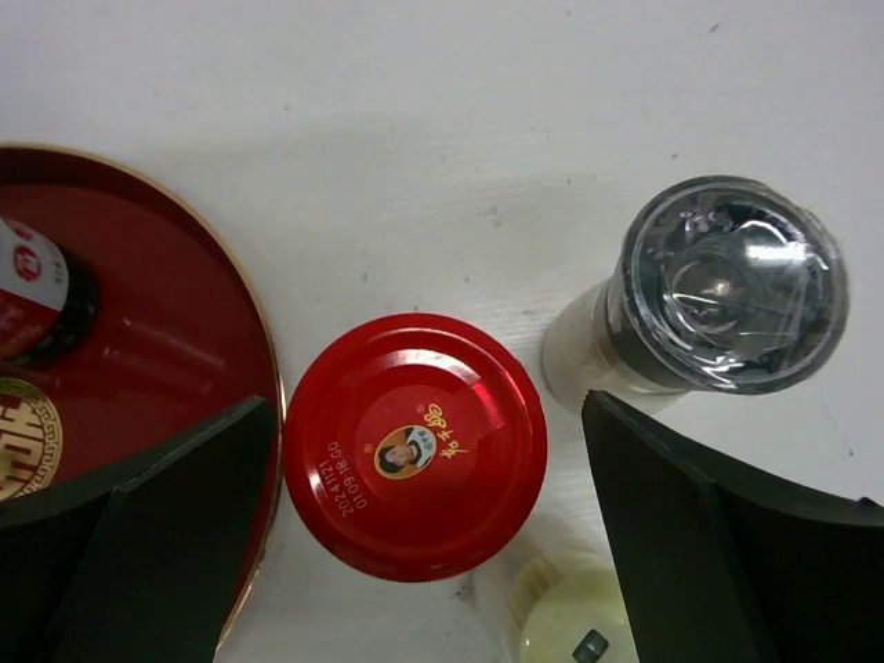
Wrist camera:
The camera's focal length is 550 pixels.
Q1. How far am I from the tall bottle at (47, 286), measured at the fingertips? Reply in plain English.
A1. The tall bottle at (47, 286) is located 19.5 cm from the end effector's fingertips.

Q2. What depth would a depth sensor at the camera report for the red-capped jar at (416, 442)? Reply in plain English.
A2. In camera coordinates, the red-capped jar at (416, 442) has a depth of 13.2 cm.

